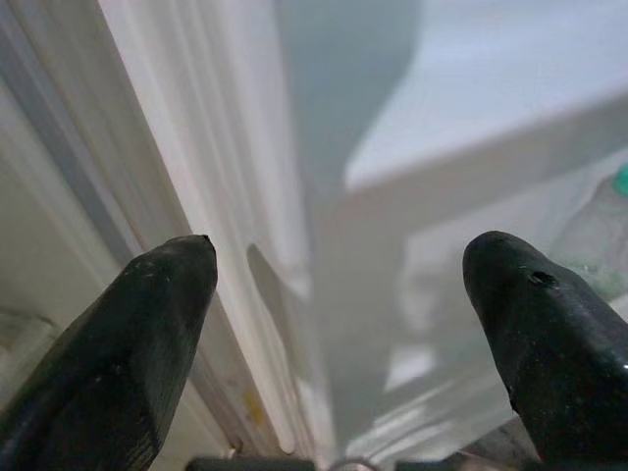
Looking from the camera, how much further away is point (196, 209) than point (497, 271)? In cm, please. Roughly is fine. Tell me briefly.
Point (196, 209) is farther by 9 centimetres.
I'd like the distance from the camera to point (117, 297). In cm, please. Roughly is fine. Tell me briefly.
It's about 7 centimetres away.
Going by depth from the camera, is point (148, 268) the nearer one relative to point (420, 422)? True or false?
True
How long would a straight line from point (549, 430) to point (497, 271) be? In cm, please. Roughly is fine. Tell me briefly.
approx 3 centimetres
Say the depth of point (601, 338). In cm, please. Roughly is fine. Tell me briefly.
Roughly 6 centimetres.
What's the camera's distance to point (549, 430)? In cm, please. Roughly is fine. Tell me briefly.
Around 7 centimetres.
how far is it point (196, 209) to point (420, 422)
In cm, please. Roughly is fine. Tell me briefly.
My estimate is 29 centimetres.
